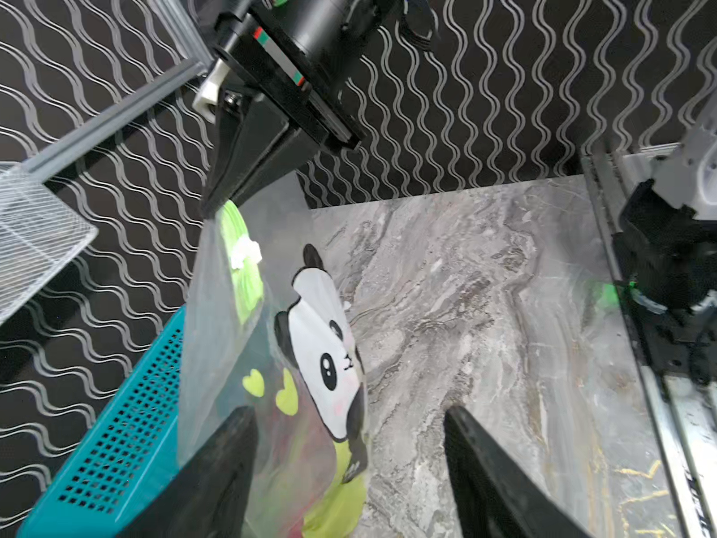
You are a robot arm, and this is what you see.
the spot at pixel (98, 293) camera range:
52 cm
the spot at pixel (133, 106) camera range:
54 cm
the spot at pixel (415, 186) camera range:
75 cm
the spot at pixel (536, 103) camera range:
55 cm
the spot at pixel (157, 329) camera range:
61 cm
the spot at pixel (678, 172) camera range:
28 cm
